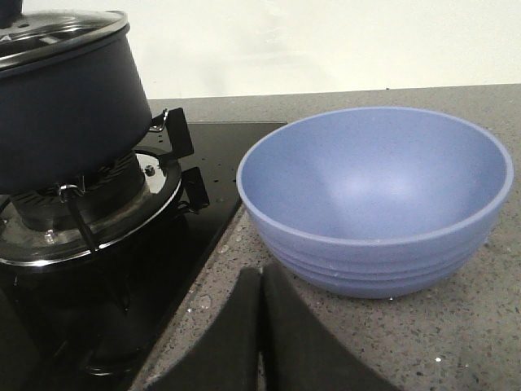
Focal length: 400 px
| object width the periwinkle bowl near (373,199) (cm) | 12.1 |
